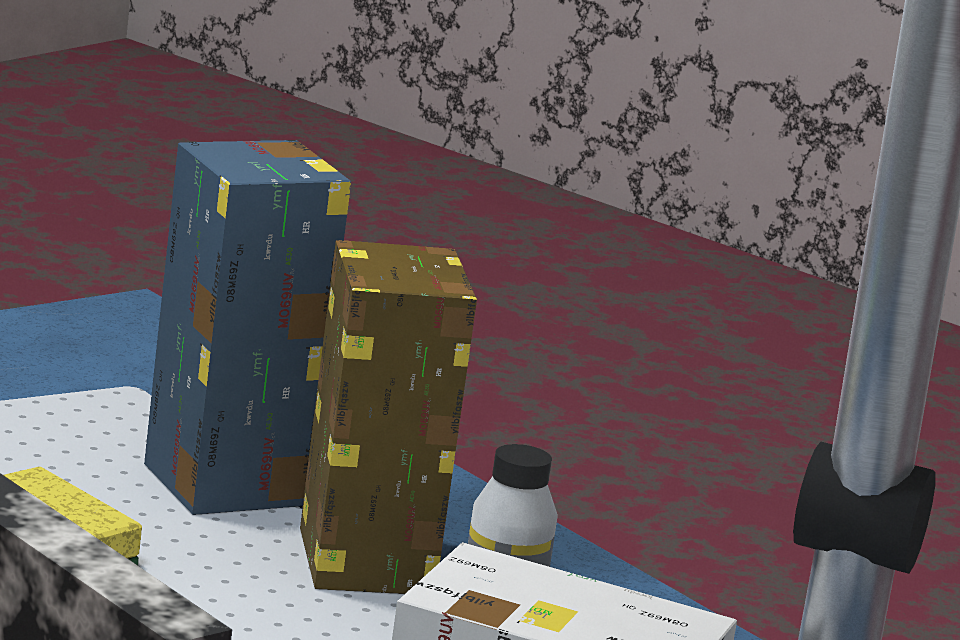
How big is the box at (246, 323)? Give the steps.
Physical size ~ 21.1 cm
Edge pixels: (227, 511), (266, 141)
Apparent size = sqrt((266 - 227)**2 + (511 - 141)**2) = 372 px
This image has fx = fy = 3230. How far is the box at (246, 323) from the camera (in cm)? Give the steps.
Distance from the camera = focal length * physical size / apparent size = 3230 * 21.1 / 372 = 183.2 cm
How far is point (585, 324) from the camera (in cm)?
482.1
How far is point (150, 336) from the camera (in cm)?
208.7
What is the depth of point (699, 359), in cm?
474.3
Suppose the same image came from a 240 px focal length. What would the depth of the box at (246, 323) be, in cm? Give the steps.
Distance from the camera = focal length * physical size / apparent size = 240 * 21.1 / 372 = 13.6 cm
